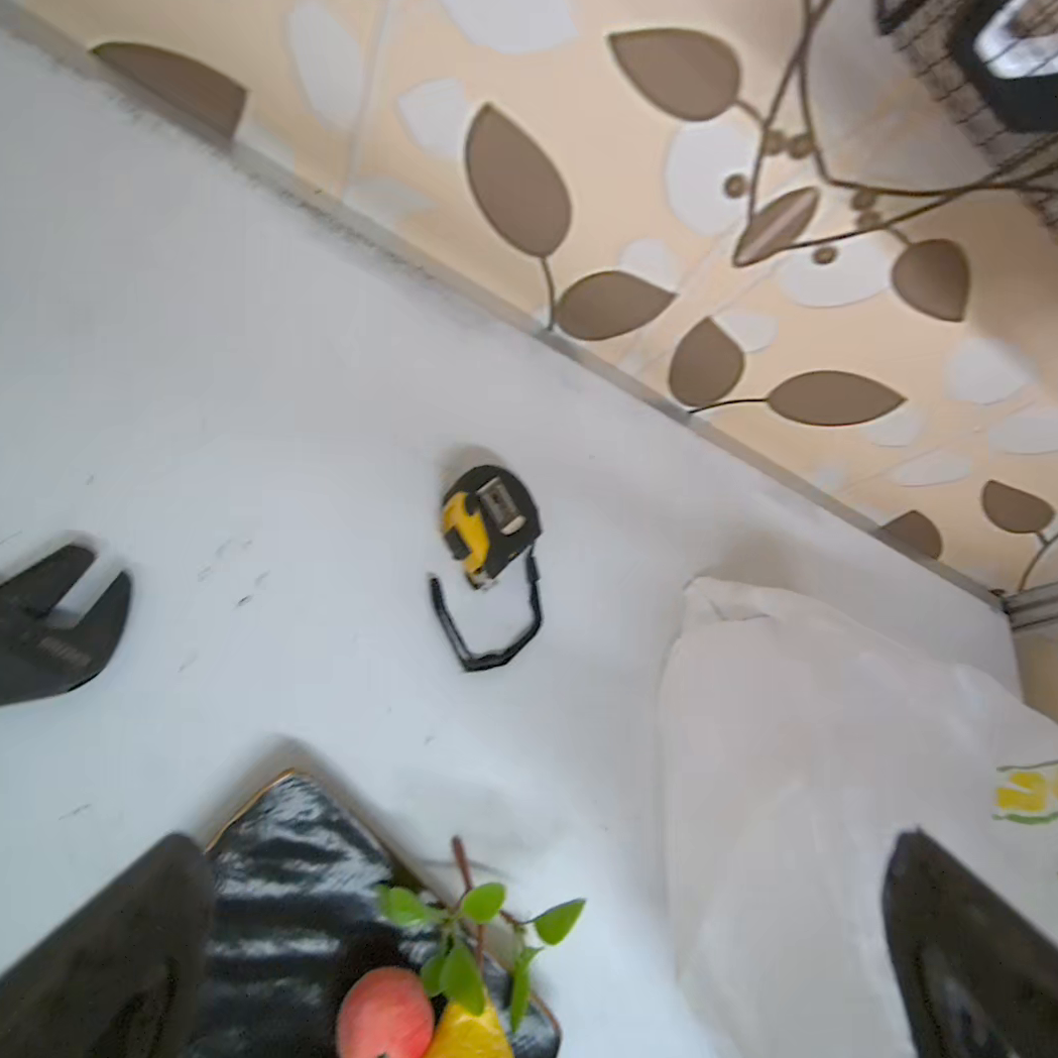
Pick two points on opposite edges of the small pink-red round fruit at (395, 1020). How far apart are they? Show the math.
Real size: about 4.1 cm
Endpoints: (337, 1020), (433, 1020)
Size in the image = 433 - 337 = 96 px
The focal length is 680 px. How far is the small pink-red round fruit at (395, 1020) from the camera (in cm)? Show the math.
Distance = focal length * real size / size in the image = 680 * 4.1 / 96 = 29.0 cm
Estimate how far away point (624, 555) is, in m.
0.524
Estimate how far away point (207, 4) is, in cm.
42.9
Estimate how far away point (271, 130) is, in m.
0.491
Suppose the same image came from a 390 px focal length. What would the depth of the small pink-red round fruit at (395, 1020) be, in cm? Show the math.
Distance = focal length * real size / size in the image = 390 * 4.1 / 96 = 16.7 cm
